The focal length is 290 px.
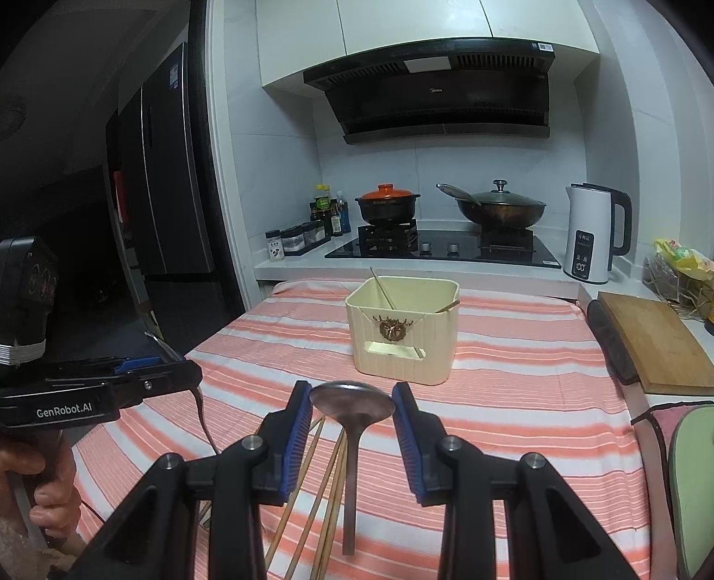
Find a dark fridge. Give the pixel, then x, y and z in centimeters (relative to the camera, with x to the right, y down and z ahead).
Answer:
[161, 215], at (-90.1, -36.9, 106.3)

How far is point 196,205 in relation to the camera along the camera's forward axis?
3.031ft

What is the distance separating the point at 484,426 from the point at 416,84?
1110 millimetres

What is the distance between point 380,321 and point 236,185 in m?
0.77

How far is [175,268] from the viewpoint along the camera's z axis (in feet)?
3.78

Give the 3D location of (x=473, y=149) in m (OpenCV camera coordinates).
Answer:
(0.499, -0.610, 1.042)

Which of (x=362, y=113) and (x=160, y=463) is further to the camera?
(x=362, y=113)

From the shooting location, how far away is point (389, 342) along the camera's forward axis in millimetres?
409

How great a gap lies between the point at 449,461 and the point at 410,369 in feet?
1.17

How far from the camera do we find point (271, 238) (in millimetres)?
981

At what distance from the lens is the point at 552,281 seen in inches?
23.26

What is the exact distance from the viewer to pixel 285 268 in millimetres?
924

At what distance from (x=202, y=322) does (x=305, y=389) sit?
50.80 inches

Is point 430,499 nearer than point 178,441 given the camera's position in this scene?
Yes

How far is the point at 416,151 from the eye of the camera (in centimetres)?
114.8

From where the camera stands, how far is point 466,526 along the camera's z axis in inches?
1.72

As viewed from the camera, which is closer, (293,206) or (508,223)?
(508,223)

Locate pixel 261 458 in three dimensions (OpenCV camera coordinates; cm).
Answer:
(-2.8, 4.8, 6.8)
